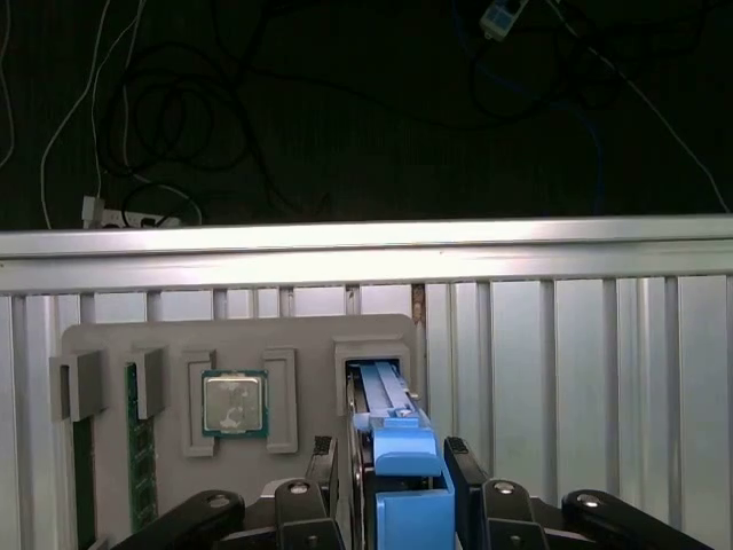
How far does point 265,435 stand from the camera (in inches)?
10.10

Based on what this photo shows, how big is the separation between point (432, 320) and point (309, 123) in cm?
92.9

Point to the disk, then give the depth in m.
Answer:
(407, 440), 0.127 m

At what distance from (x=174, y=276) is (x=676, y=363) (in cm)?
31.3

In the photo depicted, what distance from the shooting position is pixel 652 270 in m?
0.279

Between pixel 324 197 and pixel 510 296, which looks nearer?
pixel 510 296

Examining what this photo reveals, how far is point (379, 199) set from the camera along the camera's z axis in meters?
1.101

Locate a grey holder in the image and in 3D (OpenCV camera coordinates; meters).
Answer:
(310, 337), at (-0.032, 0.033, 0.265)

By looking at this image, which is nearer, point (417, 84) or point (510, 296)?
point (510, 296)

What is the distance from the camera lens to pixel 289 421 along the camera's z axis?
25.5 centimetres

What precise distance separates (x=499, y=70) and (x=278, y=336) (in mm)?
1075

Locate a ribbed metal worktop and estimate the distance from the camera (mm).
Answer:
[550, 367], 278 mm

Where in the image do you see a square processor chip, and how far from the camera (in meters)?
[235,403], 0.251 meters

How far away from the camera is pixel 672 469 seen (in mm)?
281

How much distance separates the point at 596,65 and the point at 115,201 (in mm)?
1230

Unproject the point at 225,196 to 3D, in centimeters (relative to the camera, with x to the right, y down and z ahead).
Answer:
(-34.2, -20.4, 109.4)

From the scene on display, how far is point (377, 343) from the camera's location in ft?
0.836

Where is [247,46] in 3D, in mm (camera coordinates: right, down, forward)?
(-286, -565, 1083)

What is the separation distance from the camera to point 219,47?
1.083 meters

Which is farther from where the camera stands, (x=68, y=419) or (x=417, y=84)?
(x=417, y=84)

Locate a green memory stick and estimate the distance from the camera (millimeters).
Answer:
[141, 460], 244 millimeters

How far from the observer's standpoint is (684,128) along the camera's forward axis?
3.711 ft
